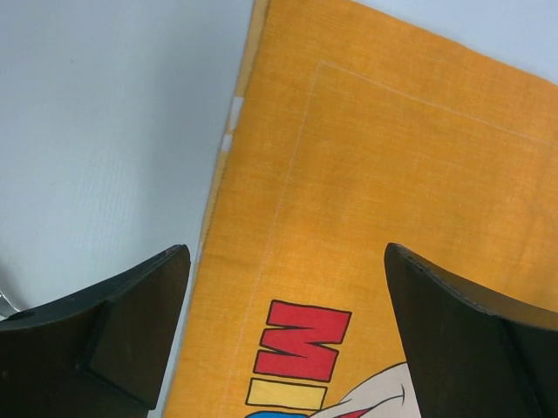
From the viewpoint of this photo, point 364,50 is 25.7 cm away.
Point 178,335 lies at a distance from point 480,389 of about 25.5 cm.
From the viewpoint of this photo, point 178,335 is 28.4 cm away.
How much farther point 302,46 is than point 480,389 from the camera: 17.4 cm.
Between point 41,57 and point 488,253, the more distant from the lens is point 488,253.
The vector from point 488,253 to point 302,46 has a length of 24.5 cm.
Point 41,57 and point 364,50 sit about 22.6 cm from each other.
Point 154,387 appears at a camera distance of 11.3 cm.
